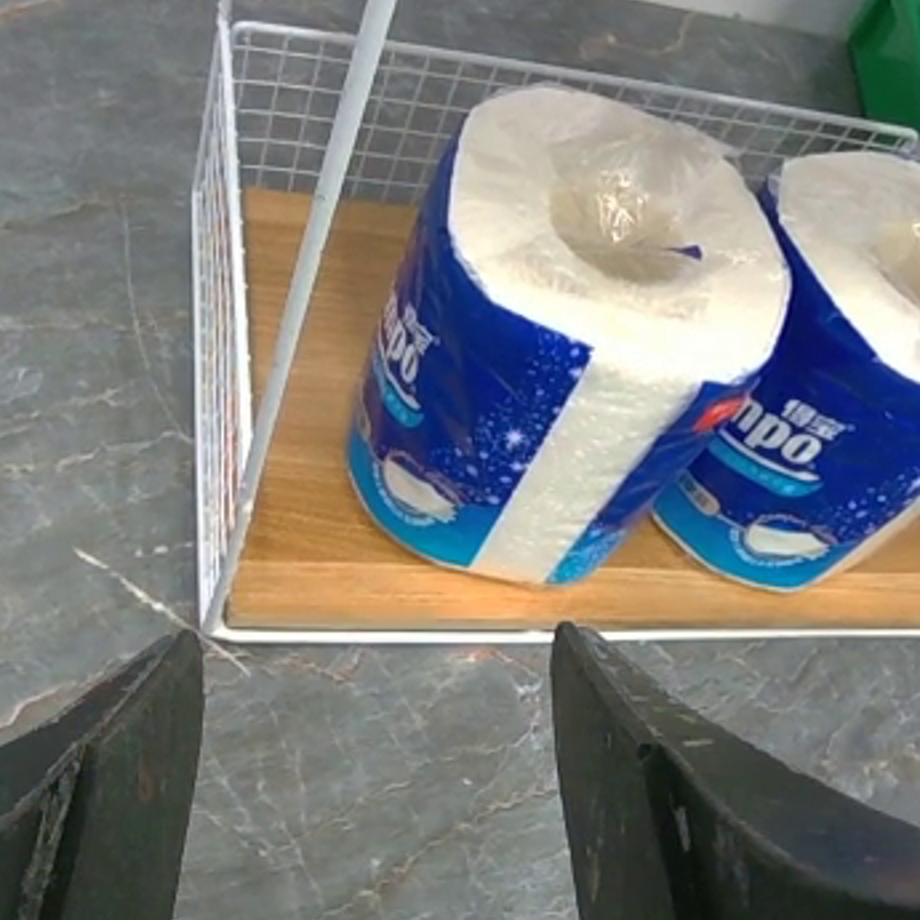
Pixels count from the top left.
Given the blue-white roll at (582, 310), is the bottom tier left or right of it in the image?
left
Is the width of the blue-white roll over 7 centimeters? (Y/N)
Y
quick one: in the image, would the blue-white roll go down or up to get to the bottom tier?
down
